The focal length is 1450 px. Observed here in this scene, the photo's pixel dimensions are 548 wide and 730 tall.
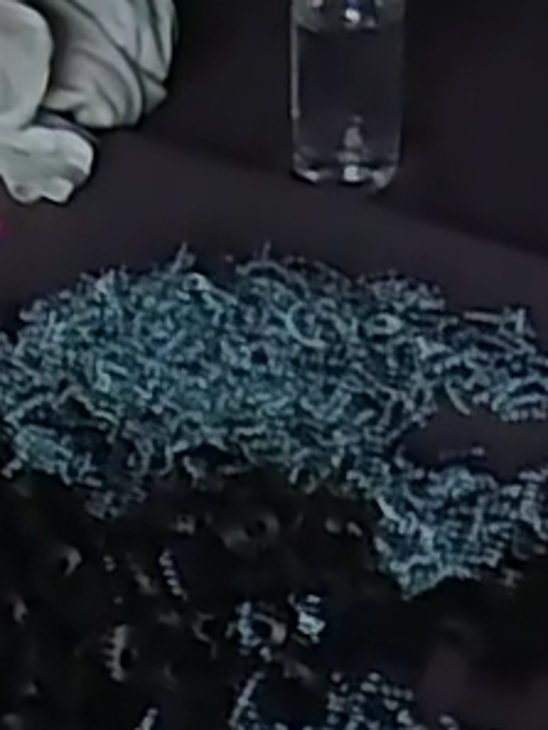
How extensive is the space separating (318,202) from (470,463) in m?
0.24

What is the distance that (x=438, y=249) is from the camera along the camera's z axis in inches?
29.79

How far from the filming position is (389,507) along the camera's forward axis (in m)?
0.57

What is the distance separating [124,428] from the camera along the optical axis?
2.030ft

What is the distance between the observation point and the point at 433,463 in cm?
60.3

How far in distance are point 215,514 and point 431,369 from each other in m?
0.16

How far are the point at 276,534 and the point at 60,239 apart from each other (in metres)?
0.28

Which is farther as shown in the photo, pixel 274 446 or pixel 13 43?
pixel 13 43

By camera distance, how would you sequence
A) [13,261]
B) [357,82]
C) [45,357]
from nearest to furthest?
[45,357] → [13,261] → [357,82]

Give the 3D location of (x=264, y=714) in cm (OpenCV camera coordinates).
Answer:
(-0.3, 12.0, 49.1)

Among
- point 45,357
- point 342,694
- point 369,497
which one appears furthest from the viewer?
point 45,357

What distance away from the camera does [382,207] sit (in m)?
0.76

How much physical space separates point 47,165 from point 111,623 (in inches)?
14.34

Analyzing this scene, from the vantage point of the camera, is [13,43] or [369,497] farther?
[13,43]

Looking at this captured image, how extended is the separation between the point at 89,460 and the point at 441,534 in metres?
0.14

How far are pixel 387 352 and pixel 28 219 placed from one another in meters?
0.23

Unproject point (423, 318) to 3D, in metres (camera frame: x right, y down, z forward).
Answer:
(0.069, -0.021, 0.689)

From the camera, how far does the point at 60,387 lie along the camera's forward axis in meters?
0.63

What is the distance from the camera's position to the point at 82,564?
1.698ft

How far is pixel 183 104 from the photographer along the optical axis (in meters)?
0.88

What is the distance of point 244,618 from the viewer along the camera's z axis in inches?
20.18

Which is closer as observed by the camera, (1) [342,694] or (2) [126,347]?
(1) [342,694]

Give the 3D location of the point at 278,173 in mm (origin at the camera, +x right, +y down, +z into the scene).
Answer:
(2, -105, 819)
